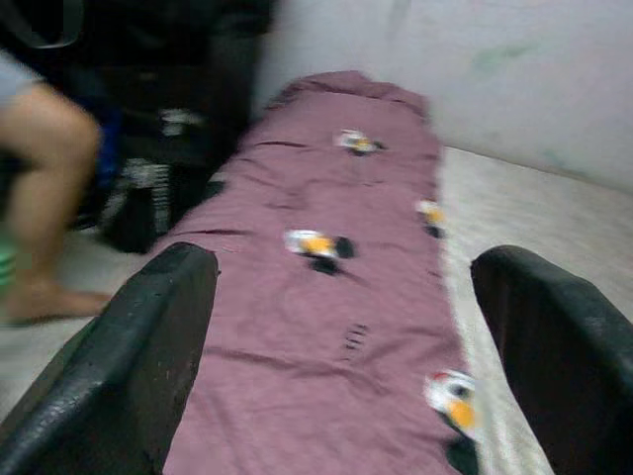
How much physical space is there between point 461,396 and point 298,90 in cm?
98.6

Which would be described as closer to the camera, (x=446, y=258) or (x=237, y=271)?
(x=237, y=271)

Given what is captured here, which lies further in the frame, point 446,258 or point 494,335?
point 446,258

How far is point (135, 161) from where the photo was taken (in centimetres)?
108.1

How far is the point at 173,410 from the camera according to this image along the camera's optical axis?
0.249 feet

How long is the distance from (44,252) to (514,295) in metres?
1.034

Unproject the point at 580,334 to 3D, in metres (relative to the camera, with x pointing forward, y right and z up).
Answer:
(0.065, 0.042, -0.016)

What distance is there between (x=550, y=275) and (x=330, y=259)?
62.0 centimetres

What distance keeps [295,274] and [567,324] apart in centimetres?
59.1

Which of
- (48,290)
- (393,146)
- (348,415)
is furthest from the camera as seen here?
(393,146)

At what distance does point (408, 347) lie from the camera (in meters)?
0.562

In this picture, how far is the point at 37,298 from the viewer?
932mm

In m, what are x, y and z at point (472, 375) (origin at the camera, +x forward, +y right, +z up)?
(0.577, 0.224, -0.201)

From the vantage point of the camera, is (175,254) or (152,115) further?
(152,115)

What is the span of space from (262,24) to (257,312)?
0.759m

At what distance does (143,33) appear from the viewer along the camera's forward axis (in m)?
0.939

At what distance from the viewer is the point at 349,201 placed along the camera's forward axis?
84.9 centimetres

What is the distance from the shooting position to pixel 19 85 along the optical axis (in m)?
0.749

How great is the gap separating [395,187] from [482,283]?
2.752ft

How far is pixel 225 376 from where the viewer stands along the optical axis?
1.571 ft

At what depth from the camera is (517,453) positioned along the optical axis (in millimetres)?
496

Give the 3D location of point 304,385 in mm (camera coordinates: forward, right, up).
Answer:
(488, -13, -182)

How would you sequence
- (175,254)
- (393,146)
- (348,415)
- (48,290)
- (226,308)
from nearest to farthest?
(175,254) → (348,415) → (226,308) → (48,290) → (393,146)
